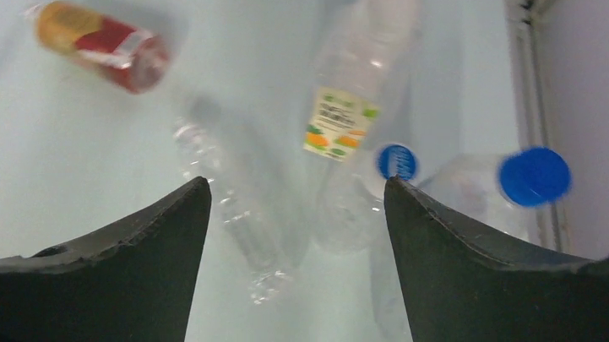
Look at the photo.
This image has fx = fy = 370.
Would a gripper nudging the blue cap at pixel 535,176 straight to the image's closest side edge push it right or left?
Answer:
Right.
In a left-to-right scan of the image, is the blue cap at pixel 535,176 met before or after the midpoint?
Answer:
After.
